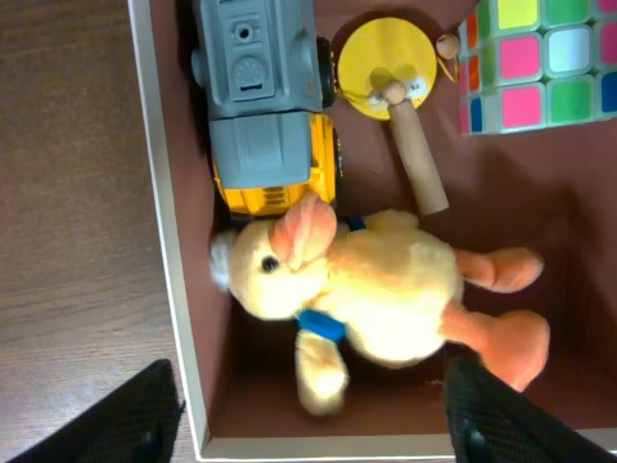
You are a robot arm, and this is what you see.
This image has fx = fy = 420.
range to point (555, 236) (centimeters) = 23
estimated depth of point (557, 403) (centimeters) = 18
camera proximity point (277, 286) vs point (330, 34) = point (277, 286)
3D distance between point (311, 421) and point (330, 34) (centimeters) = 19
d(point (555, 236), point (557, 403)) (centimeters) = 9
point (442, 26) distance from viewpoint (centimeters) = 22
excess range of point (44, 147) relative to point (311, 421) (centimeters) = 6
